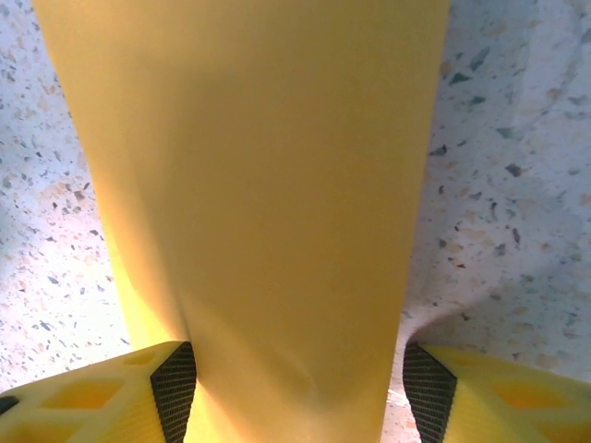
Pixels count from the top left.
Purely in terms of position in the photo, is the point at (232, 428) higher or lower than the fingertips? Lower.
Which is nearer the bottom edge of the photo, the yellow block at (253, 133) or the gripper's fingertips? The gripper's fingertips.
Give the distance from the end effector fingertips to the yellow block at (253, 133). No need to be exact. Roughly 6 centimeters.
